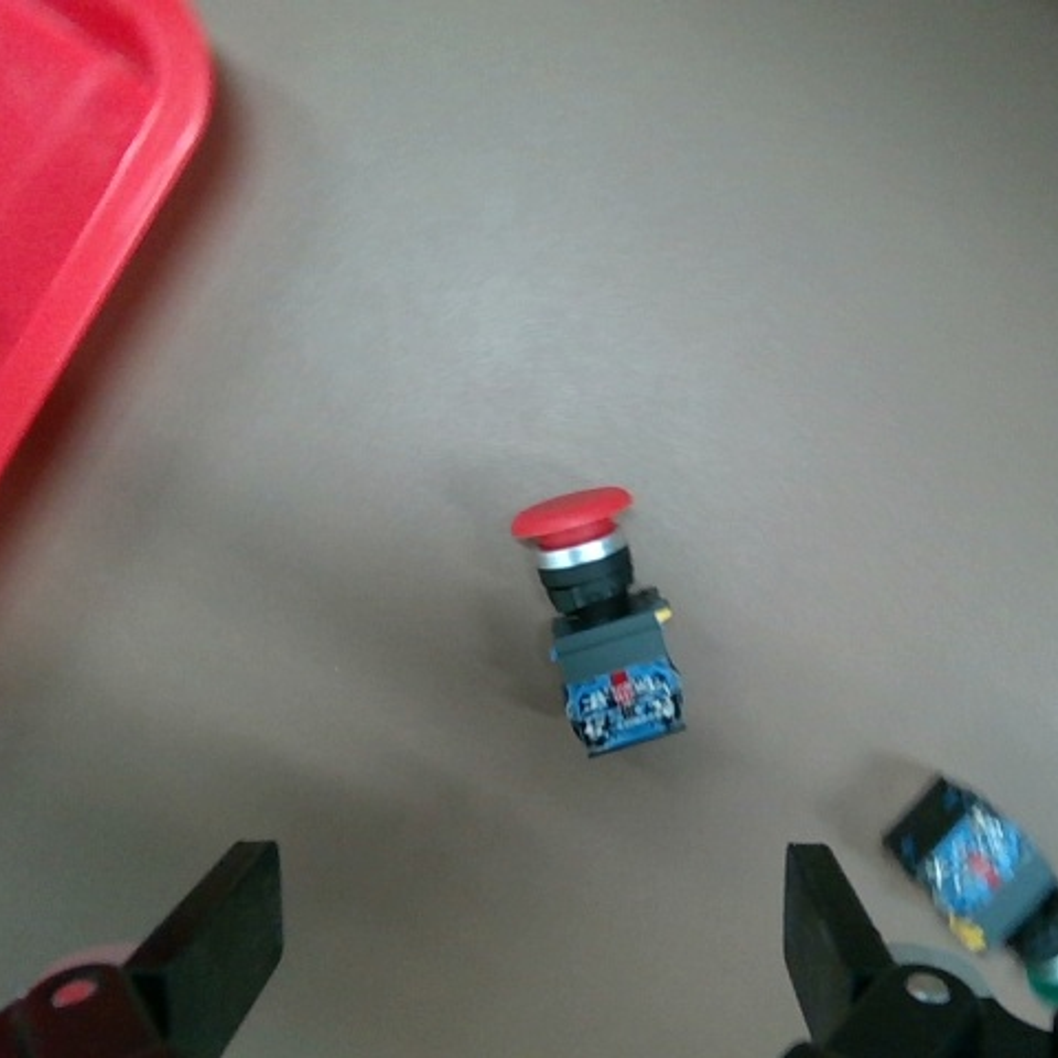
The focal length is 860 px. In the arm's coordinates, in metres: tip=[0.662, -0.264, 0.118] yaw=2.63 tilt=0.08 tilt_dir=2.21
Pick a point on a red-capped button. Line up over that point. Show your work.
Red-capped button: at (569, 519)
Where the gripper would land: (530, 679)
Error right in the image ≈ 0.013 m
Error up in the image ≈ 0.057 m
Image right, in the arm's axes = (cos(yaw), sin(yaw)) = (cos(2.63), sin(2.63)) = (-0.872, 0.490)
Image up, in the arm's axes = (-sin(yaw), cos(yaw)) = (-0.490, -0.872)
Move = error right × image right + error up × image up = 0.013 × (-0.872, 0.490) + 0.057 × (-0.490, -0.872) = (-0.039, -0.043) m
Goal = tip + move = (0.662, -0.264) + (-0.039, -0.043) = (0.623, -0.307) m
Length of the move = √((-0.039)² + (-0.043)²) = 0.058 m
Lined up to begin with (within 0.02 m)? 0.058 ≥ 0.02, so no
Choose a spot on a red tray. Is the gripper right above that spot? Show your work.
Red tray: at (40, 122)
Where the gripper would land: (530, 679)
Error right in the image ≈ -0.144 m
Error up in the image ≈ 0.178 m
Image right, in the arm's axes = (cos(yaw), sin(yaw)) = (cos(2.63), sin(2.63)) = (-0.872, 0.490)
Image up, in the arm's axes = (-sin(yaw), cos(yaw)) = (-0.490, -0.872)
Move = error right × image right + error up × image up = -0.144 × (-0.872, 0.490) + 0.178 × (-0.490, -0.872) = (0.038, -0.226) m
Goal = tip + move = (0.662, -0.264) + (0.038, -0.226) = (0.700, -0.490) m
Length of the move = √(0.038² + (-0.226)²) = 0.229 m
Lined up (within 0.02 m)? 0.229 ≥ 0.02, so no
